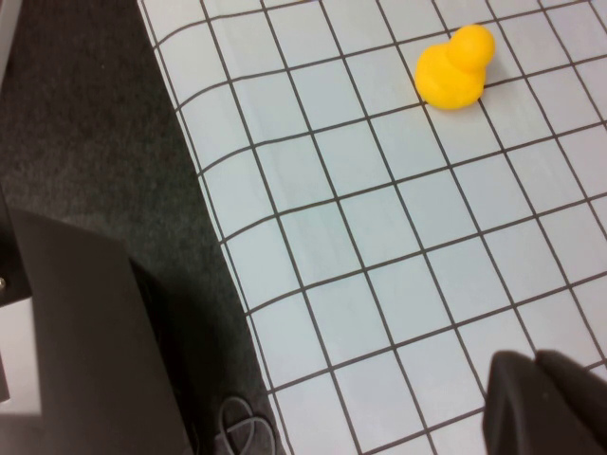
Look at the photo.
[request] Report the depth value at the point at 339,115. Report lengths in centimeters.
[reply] The camera is 38.3 centimeters from the point at 339,115.
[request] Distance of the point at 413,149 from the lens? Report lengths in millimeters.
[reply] Around 383 millimeters.
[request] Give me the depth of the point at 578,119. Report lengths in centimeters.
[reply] About 40.5 centimeters from the camera.
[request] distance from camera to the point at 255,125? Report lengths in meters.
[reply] That's 0.372 meters.
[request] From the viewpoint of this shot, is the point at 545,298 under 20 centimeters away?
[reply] Nope
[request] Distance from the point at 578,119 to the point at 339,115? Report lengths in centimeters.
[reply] About 17.0 centimeters apart.
